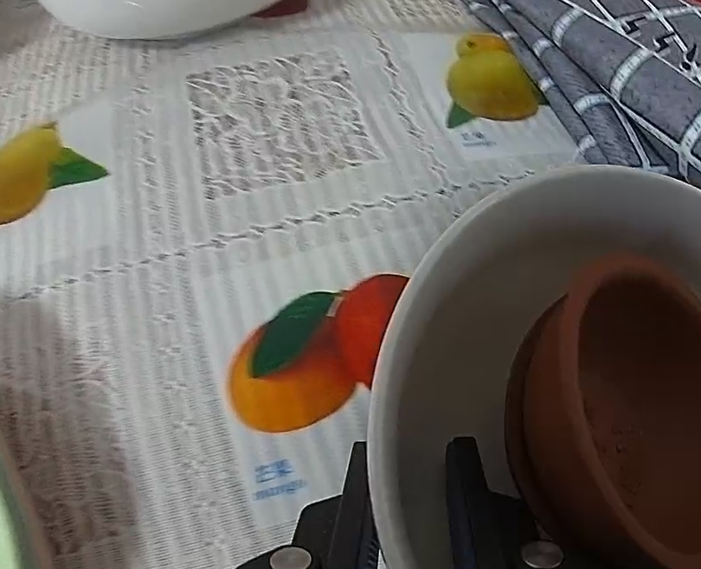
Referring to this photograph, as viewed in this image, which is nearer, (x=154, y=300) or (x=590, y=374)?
(x=590, y=374)

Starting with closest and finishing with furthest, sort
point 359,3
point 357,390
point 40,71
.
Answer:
point 357,390, point 40,71, point 359,3

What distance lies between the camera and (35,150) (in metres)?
0.216

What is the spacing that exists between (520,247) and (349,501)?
6.4 centimetres

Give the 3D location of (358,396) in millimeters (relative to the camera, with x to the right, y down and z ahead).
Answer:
(2, 37, 176)

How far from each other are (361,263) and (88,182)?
127mm

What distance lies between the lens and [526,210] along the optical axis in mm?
106

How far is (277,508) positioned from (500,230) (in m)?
0.110

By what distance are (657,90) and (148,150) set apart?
224 millimetres

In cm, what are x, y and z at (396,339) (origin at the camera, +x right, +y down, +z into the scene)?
(0.7, 0.9, 8.6)

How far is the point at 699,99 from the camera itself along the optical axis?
0.181 metres

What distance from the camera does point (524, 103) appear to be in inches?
10.13

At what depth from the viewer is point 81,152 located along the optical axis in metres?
0.216

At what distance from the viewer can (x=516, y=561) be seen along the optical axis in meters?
0.070

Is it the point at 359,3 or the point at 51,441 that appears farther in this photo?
the point at 359,3

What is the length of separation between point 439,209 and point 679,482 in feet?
0.474

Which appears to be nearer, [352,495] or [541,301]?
[352,495]

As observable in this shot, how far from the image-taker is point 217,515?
0.504ft

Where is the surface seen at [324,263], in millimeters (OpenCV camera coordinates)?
(-10, -8, 201)

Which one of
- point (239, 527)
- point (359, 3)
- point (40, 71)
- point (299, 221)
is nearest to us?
point (239, 527)

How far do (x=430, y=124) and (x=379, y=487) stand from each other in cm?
19.9

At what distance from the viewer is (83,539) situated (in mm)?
146

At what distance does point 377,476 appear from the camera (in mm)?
79
